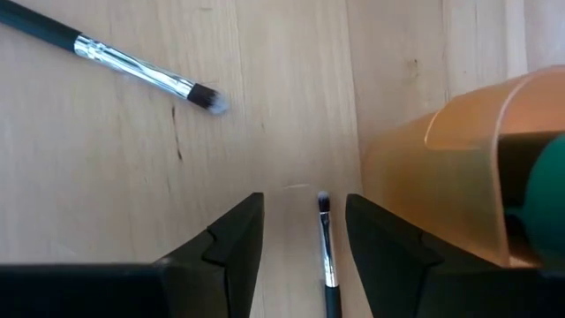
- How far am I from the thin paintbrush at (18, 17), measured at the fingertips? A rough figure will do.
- 4 in.
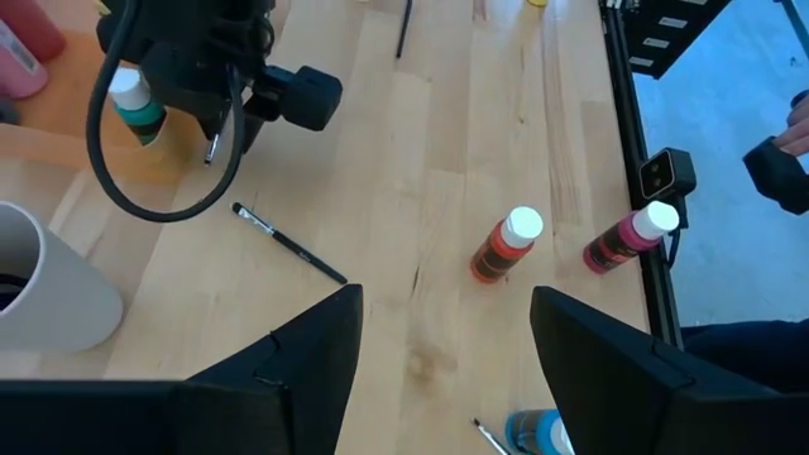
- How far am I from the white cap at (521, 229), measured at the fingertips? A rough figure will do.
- 8 in.
